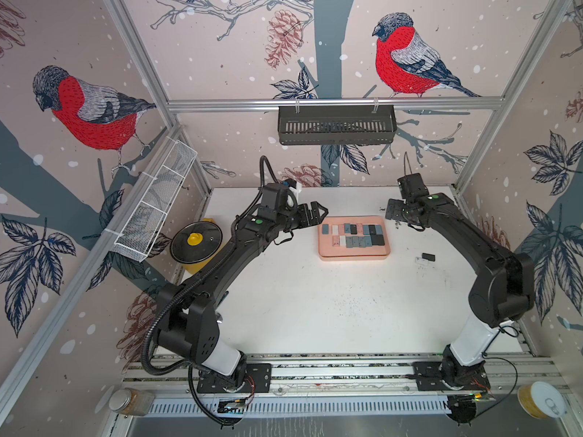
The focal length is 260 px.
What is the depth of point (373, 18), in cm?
78.1
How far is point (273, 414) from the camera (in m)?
0.70
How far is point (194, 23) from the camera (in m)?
0.78
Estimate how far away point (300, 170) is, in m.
1.21
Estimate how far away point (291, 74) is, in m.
0.90
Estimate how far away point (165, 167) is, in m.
0.85
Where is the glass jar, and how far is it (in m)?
(135, 401), 0.654 m
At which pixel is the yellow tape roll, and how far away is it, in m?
(539, 400), 0.670 m
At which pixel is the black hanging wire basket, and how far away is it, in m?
(306, 127), 1.078 m
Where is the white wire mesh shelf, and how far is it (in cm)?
(138, 237), 80.1 cm
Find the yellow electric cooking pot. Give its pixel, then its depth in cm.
(193, 243), 88.2 cm
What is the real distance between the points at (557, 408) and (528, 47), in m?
1.00
